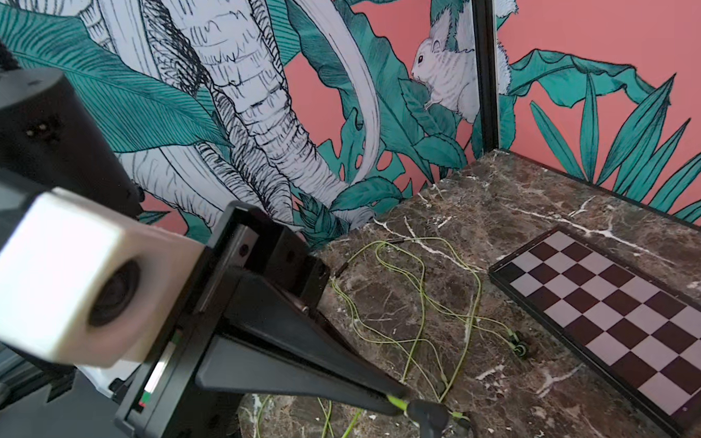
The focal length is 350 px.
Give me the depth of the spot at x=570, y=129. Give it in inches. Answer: That's 26 in.
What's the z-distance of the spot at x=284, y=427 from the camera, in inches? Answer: Maybe 18 in.
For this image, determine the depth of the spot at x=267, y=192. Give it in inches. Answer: The camera is 28 in from the spot at x=267, y=192.
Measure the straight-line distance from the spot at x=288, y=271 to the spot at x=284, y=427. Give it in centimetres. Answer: ~35 cm
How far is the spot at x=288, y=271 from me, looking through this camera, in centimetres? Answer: Approximately 19 cm.
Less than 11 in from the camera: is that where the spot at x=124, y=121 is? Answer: no
